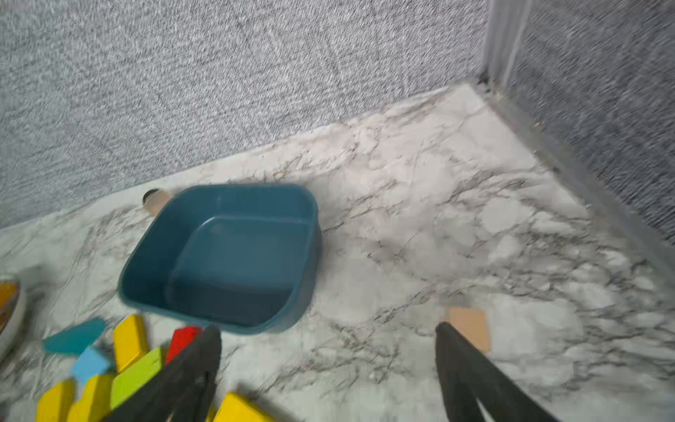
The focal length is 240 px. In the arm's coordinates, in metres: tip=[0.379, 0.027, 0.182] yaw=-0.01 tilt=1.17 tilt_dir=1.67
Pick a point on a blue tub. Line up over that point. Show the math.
Blue tub: pixel (146, 256)
Spot straight below the gripper: (376, 383)
Gap right in the image ≈ -0.288 m
Gap up in the image ≈ 0.131 m
Image right, in the arm's axes = (cos(yaw), sin(yaw)) = (cos(-0.01), sin(-0.01)) = (1.000, -0.010)
Image up, in the arm's axes = (-sin(yaw), cos(yaw)) = (0.010, 1.000)
Move = gap right × image right + gap up × image up = -0.288 × (1.000, -0.010) + 0.131 × (0.010, 1.000) = (-0.287, 0.134) m
Target = tip + move = (0.379, 0.027) + (-0.287, 0.134) = (0.092, 0.161) m
Distance to move = √((-0.287)² + 0.134²) = 0.317 m
Lined up already (within 0.02 m)? 0.317 ≥ 0.02, so no
